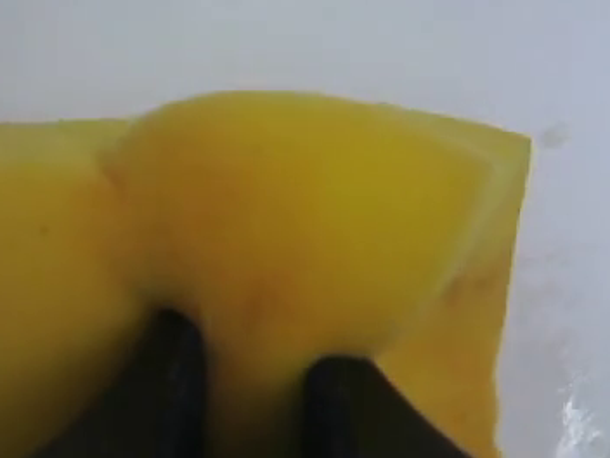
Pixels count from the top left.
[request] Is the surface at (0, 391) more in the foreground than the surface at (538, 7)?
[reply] yep
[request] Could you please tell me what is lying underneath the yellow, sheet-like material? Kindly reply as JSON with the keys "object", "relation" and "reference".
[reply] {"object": "pale, shiny surface", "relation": "under", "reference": "yellow sheet-like material"}
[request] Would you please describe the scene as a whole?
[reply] This is a blurry close-up in which soft-looking material fills much of the view, raised and folded in the middle. Two dark shapes, probably the gripper's fingers, reach in from the bottom edge. The background is plain and pale, with a few faint marks and a bright reflection towards the right.
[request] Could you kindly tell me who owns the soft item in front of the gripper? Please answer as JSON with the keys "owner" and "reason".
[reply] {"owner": null, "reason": "I can't tell who owns it, because nothing in the photo shows that."}
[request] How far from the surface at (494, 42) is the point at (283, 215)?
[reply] 8.1 cm
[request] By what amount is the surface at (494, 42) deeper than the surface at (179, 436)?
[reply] 9.2 cm
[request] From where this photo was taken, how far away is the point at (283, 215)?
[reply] 12.2 cm
